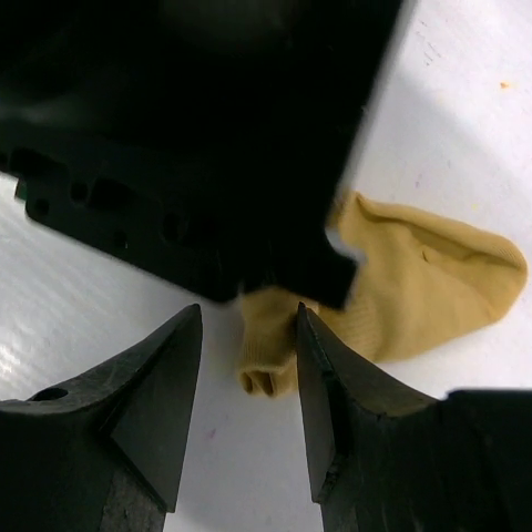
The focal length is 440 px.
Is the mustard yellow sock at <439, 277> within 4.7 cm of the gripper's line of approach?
No.
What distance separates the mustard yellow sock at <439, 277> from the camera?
17.3 cm, roughly.
